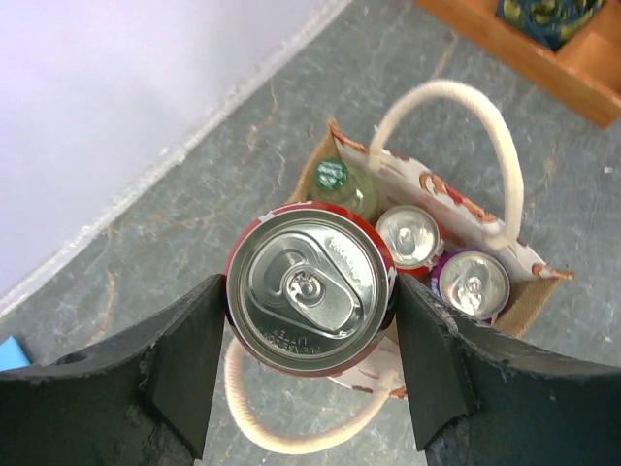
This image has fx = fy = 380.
If you measured straight from the red beverage can @ (309, 291) to the purple can @ (473, 284) with a ruler, what would you get, in millimetres? A rough figure will do. Answer in JSON.
Answer:
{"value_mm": 220}
230 mm: is the purple can @ (473, 284) farther than that from the camera? Answer in JSON.
Answer:
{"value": true}
From the camera's point of view, is the surface at (391, 128) more than 100 mm away? Answer in JSON.
Answer:
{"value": true}
How far does the camera sit from the green-capped bottle @ (335, 177), in millimetres? A rough figure will do. Answer in JSON.
Answer:
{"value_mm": 288}
